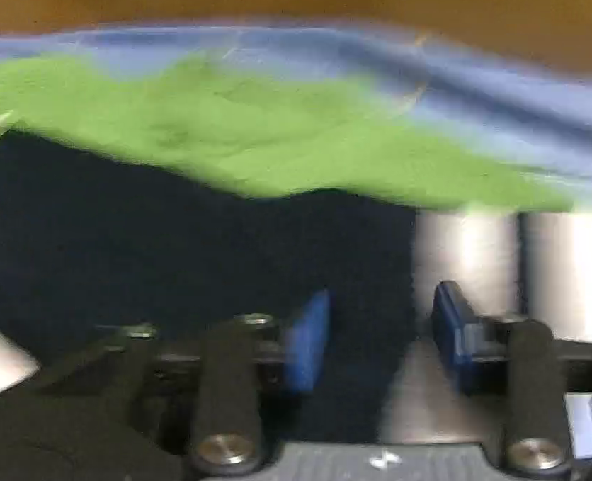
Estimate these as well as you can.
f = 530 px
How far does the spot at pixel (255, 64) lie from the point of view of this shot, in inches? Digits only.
12.4
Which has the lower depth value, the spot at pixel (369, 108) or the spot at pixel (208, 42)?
spot at pixel (369, 108)
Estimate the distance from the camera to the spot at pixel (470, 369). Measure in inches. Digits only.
3.8
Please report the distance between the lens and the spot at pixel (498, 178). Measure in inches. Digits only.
7.9
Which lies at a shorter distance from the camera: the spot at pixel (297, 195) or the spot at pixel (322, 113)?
spot at pixel (297, 195)
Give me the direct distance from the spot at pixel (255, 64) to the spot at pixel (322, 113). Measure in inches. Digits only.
3.1
